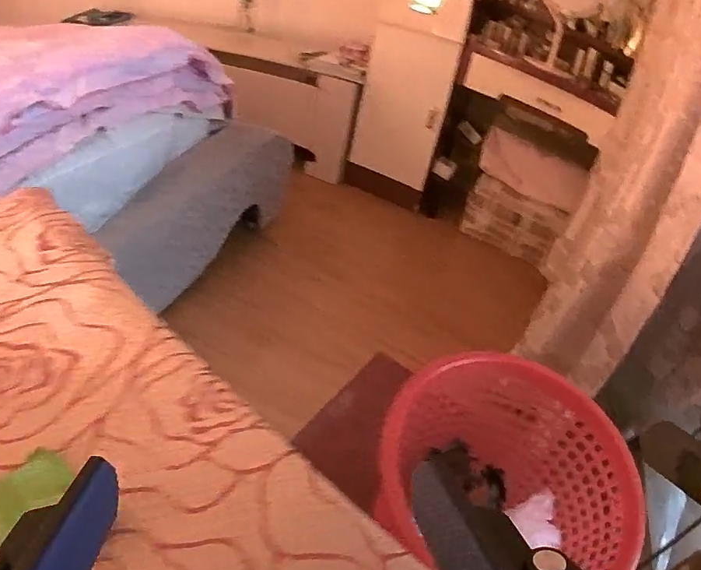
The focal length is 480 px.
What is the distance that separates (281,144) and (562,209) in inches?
36.21

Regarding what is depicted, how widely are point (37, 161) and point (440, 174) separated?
124.4 cm

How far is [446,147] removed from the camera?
1608 mm

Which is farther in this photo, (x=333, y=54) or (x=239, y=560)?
(x=333, y=54)

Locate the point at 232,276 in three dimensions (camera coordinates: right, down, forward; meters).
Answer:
(-0.299, -0.023, 1.198)

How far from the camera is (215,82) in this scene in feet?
3.552

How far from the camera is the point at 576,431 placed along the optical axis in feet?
1.121

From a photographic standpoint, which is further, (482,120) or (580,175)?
(482,120)

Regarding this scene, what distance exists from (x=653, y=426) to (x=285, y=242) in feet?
4.122

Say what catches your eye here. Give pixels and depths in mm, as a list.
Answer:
- green wrapper (21,495): 131 mm

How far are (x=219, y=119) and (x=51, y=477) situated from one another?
1.149 meters

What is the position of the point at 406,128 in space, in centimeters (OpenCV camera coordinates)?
(19.5, -51.1, 151.0)

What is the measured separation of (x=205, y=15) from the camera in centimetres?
199.6

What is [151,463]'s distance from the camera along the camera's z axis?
0.179 m

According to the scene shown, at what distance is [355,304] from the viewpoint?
48.28 inches

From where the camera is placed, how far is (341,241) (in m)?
1.431

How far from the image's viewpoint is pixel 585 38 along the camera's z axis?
1319mm

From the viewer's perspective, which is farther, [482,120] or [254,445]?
[482,120]
